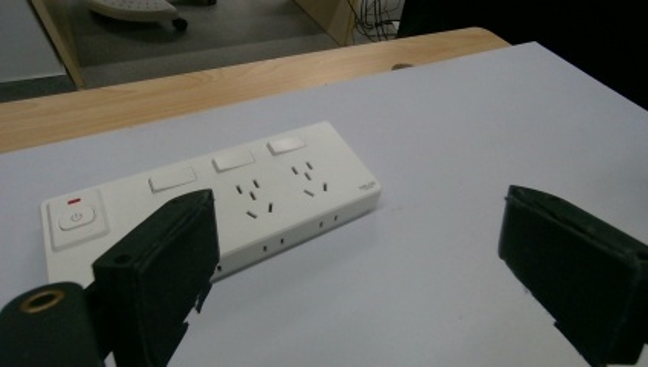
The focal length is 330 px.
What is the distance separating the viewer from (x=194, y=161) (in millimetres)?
244

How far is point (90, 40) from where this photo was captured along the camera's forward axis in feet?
4.928

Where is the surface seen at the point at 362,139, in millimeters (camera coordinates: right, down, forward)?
(38, -43, 324)

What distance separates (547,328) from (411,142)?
0.188 metres

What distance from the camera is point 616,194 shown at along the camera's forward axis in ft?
1.076

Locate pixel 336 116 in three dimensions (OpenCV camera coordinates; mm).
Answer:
(13, -69, 341)

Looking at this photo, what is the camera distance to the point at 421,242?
258 millimetres

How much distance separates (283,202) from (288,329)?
0.268ft

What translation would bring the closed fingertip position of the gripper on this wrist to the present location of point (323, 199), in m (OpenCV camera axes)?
(-0.010, 0.004, 0.125)

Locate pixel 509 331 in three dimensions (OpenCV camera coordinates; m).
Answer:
(0.126, 0.100, 0.223)

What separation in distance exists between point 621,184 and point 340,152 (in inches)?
11.89

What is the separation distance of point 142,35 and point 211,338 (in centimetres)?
180.2

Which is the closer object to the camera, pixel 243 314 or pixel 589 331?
pixel 589 331

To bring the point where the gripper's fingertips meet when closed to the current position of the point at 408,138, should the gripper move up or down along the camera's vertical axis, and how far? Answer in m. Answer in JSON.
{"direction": "up", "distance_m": 0.054}

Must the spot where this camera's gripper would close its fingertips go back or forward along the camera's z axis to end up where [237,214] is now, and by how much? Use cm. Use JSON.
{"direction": "forward", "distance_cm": 10.7}

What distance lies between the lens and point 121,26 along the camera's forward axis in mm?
1612

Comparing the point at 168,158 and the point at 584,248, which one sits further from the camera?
the point at 168,158

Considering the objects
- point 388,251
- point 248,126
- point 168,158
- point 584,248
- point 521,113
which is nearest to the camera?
point 584,248

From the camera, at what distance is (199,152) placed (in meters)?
0.284

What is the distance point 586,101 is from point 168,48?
164.0 cm

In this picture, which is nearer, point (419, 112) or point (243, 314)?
point (243, 314)

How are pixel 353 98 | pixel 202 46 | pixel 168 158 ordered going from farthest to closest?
1. pixel 202 46
2. pixel 353 98
3. pixel 168 158

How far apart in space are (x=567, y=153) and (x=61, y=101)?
1.748ft

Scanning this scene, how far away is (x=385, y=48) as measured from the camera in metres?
0.499

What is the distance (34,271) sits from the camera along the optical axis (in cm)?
20.3

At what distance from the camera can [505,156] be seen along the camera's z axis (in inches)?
13.42

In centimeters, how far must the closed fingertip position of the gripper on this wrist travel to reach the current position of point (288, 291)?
12.7
